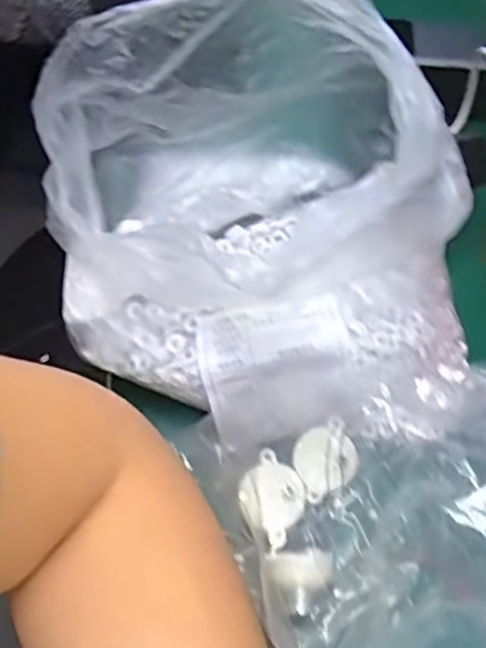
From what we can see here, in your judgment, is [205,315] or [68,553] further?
[205,315]

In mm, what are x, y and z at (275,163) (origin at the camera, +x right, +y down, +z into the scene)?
(20, -100, 406)

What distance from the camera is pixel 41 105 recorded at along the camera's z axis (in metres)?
0.304

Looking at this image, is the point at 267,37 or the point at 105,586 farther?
the point at 267,37

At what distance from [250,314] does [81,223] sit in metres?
0.105

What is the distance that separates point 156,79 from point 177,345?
0.136 metres

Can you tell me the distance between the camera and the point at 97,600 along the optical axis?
0.861 ft

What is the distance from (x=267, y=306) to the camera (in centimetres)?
34.7

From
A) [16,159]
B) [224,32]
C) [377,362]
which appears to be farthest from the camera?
[16,159]

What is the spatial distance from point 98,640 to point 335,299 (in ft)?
0.609

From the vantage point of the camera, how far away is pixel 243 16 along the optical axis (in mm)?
292

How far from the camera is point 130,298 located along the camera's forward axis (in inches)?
14.39

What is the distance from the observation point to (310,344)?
0.328m

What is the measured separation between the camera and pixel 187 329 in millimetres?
357

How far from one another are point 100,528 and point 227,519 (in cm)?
9.1

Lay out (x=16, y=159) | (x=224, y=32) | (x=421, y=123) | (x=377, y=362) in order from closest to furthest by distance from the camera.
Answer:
(x=421, y=123)
(x=224, y=32)
(x=377, y=362)
(x=16, y=159)

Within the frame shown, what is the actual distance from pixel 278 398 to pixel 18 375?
13.0 cm

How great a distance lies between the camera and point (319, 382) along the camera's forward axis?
34.6 cm

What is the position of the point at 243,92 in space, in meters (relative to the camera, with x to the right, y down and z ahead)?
(0.000, -0.115, 0.322)

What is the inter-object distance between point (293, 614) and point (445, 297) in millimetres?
188

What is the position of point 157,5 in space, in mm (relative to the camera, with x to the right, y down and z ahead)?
(-37, -139, 282)

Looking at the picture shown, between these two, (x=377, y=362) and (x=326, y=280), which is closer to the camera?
(x=326, y=280)

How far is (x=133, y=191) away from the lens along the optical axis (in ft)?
1.326
